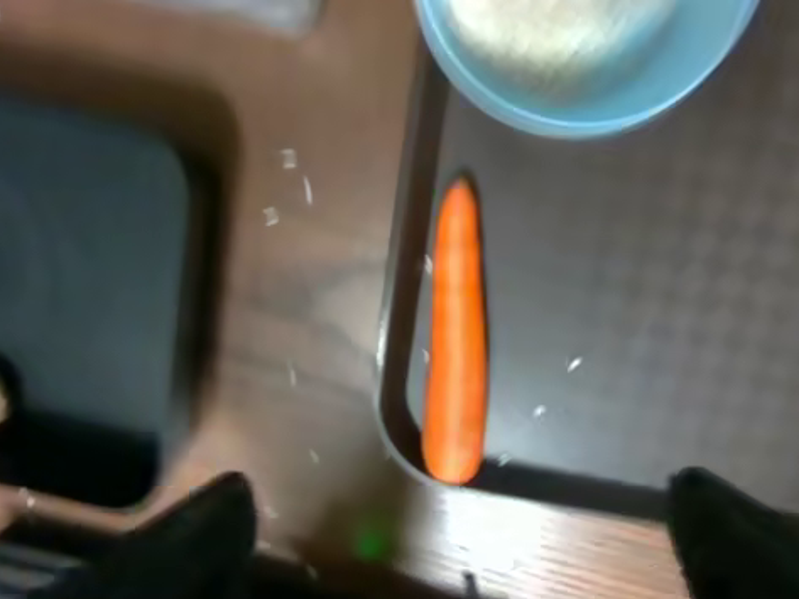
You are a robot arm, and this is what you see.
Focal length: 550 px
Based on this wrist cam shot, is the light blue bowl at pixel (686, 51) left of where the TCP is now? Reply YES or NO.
NO.

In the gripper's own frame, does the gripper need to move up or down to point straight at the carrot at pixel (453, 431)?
Down.

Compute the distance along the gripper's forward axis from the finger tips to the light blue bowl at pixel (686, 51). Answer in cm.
Roughly 15.7 cm.

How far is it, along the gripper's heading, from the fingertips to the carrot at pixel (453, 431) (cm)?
Roughly 13.7 cm.

